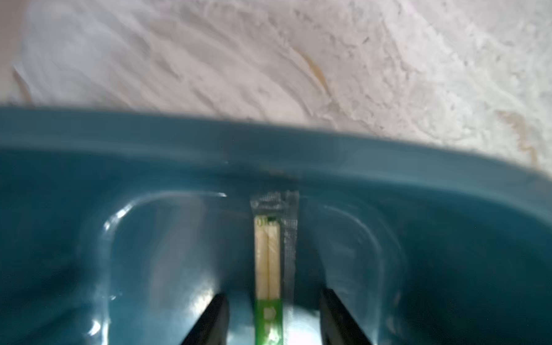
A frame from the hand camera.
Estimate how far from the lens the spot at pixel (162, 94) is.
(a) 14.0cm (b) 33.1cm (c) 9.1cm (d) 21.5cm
(c)
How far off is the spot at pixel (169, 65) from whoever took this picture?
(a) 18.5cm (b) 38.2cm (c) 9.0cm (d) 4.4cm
(c)
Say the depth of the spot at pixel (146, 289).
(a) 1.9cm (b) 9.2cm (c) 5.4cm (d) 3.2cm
(b)
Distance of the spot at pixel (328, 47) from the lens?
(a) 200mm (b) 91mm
(b)
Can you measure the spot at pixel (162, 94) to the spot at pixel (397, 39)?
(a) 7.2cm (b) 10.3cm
(b)
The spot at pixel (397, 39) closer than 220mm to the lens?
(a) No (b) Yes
(b)
